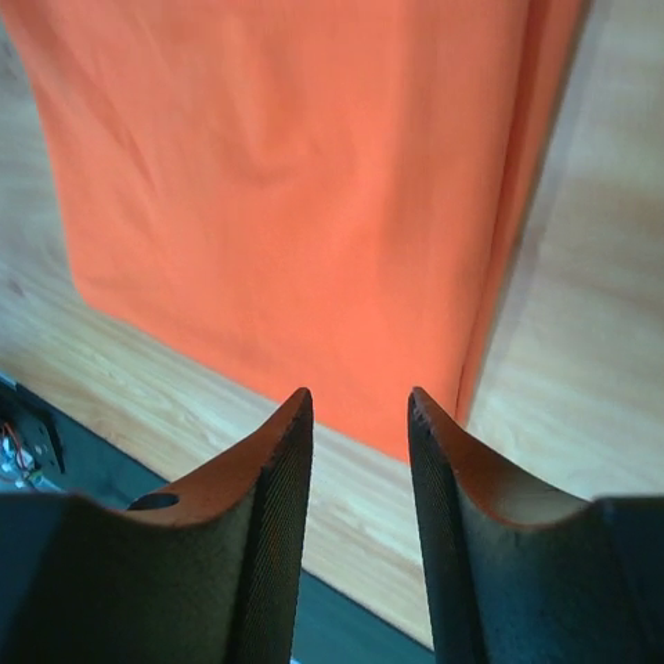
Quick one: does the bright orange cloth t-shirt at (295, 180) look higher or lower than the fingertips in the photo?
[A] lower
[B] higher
B
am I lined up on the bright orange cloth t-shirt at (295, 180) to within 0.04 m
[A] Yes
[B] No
A
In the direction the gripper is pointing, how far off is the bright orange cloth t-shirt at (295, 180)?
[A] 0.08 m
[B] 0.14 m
A
